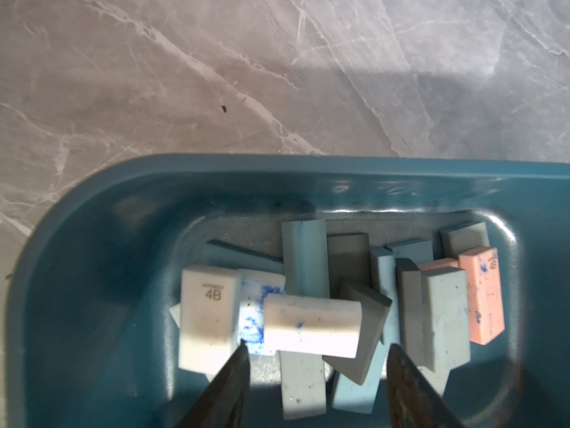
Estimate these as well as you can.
Q: With y measured upward from the image's bottom edge, is the y of the pink eraser located at (479, 259) greater than the y of the white eraser located at (312, 325)?
A: Yes
Q: In a photo editor, should I drag the dark grey eraser located at (376, 303) left or right to bring it horizontally closer to the pink eraser located at (479, 259)?
A: Right
Q: An arrow drawn on the photo from the dark grey eraser located at (376, 303) to the pink eraser located at (479, 259) points which way horizontally, right or left?
A: Right
Q: Pulling a blind down over this picture from the top, which disappears first: the pink eraser located at (479, 259) or the white eraser located at (312, 325)?
A: The pink eraser
